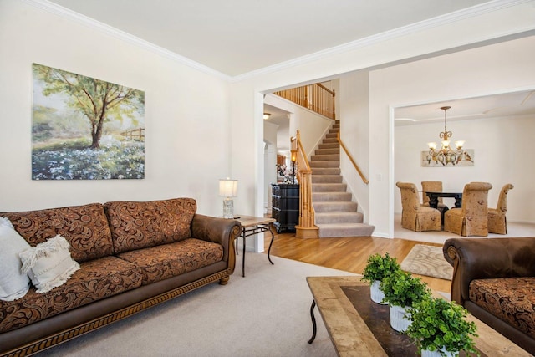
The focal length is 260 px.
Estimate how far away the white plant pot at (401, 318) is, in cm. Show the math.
Endpoints: (400, 306), (400, 332)
Real size ≈ 12.8 cm
Size in pixels = 332 - 306 = 26 px
Depth = focal length × real size / size in pixels = 260 × 12.8 / 26 = 128.0 cm
